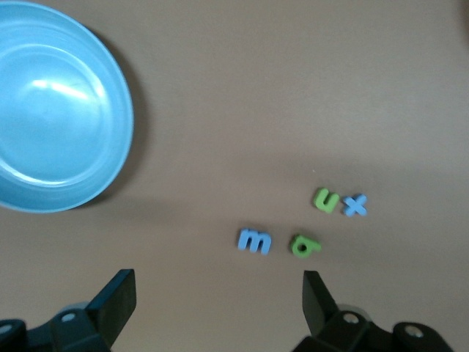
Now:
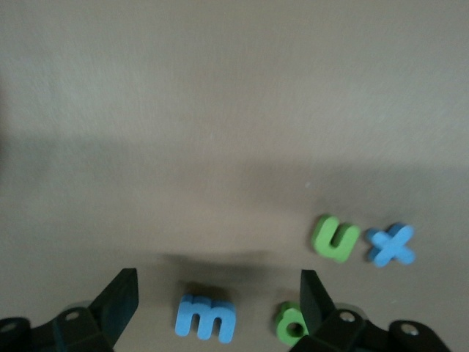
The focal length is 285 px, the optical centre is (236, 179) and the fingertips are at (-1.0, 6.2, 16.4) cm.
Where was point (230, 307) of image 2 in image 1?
[268, 234]
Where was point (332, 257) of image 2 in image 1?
[324, 209]
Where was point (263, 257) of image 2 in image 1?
[287, 208]
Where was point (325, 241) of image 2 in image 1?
[321, 201]
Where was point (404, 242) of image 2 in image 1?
[362, 204]
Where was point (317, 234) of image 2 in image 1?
[317, 197]
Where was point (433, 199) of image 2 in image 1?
[379, 181]
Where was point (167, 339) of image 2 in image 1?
[232, 252]
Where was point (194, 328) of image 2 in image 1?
[248, 245]
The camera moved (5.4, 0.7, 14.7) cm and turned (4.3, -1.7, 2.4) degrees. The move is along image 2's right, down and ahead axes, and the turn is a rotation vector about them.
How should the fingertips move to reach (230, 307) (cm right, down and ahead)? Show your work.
Same point in image 1: (268, 234)
Lens distortion: small
Without the rotation = (268, 234) rotated by (-4.3, 1.7, -2.4) degrees = (280, 255)
Shift in y = 255 - 307 = -52 px
Pixels from centre = 255 - 179 = 76 px
Depth = (focal length · move down - pixels from centre · move ahead) / shift = (285 · 0.7 - 76 · 14.7) / (-52) = (199.5 - 1117.2) / (-52) = -917.7 / (-52) = 17.6 cm
Right of the camera = (x - centre x) · depth / focal length = (230 - 236) · 17.6 / 285 = -0.4 cm
Down from the camera = (y - centre y) · depth / focal length = (307 - 179) · 17.6 / 285 = 7.9 cm
From the fingertips = (right, down, depth) - fingertips = (-0.4, 7.9, 17.6) - (-1.0, 6.2, 16.4) = (0.6, 1.7, 1.2) cm
Between the fingers? no
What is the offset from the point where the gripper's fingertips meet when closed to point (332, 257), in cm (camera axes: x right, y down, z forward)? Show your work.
Same point in image 1: (324, 209)
Lens distortion: small
Without the rotation = (324, 209) rotated by (-4.3, 1.7, -2.4) degrees = (336, 227)
Shift in y = 227 - 257 = -30 px
Pixels from centre = 227 - 179 = 48 px
Depth = (focal length · move down - pixels from centre · move ahead) / shift = (285 · 0.7 - 48 · 14.7) / (-30) = (199.5 - 705.6) / (-30) = -506.1 / (-30) = 16.9 cm
Right of the camera = (x - centre x) · depth / focal length = (332 - 236) · 16.9 / 285 = 5.7 cm
Down from the camera = (y - centre y) · depth / focal length = (257 - 179) · 16.9 / 285 = 4.6 cm
From the fingertips = (right, down, depth) - fingertips = (5.7, 4.6, 16.9) - (-1.0, 6.2, 16.4) = (6.7, -1.6, 0.5) cm
Between the fingers? no
